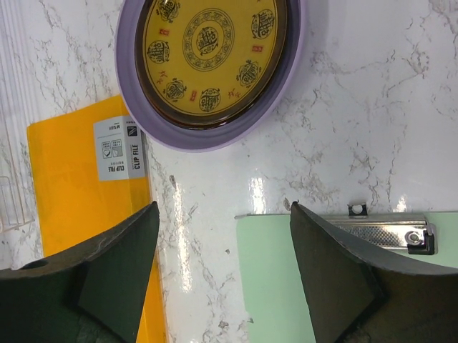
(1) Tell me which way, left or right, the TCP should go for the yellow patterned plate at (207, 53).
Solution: Left.
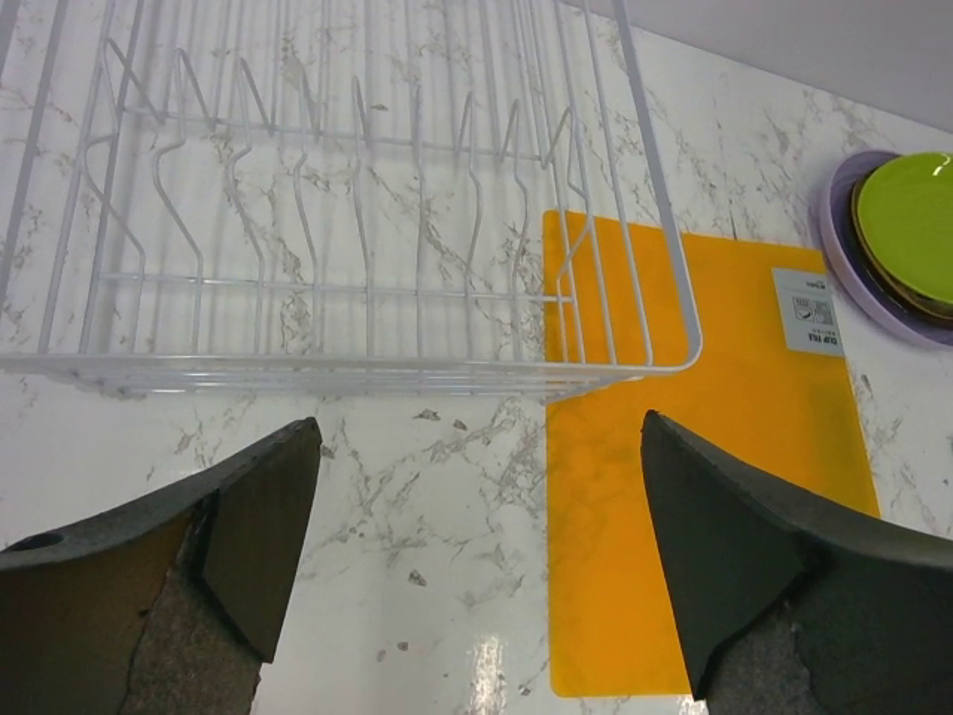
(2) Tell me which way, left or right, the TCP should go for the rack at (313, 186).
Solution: Left.
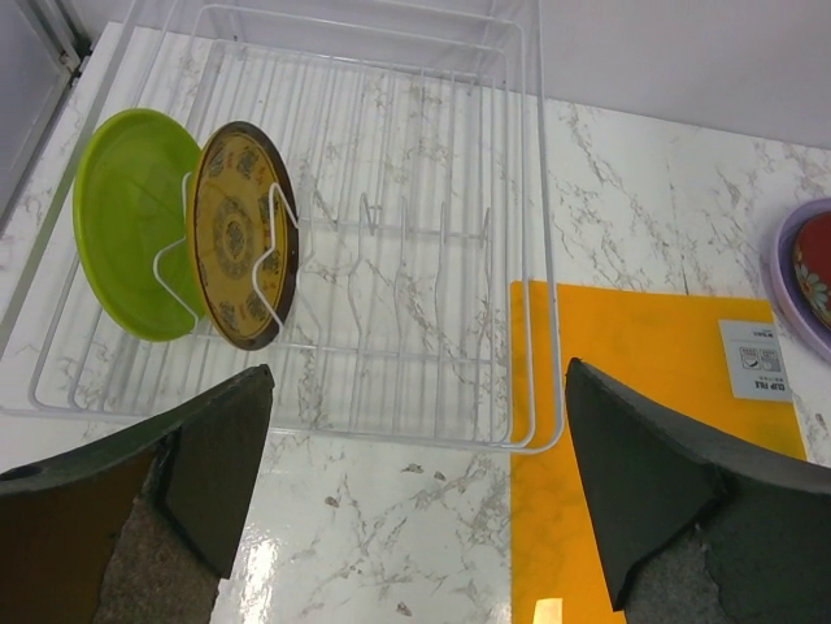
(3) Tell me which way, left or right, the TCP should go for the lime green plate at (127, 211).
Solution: Left.
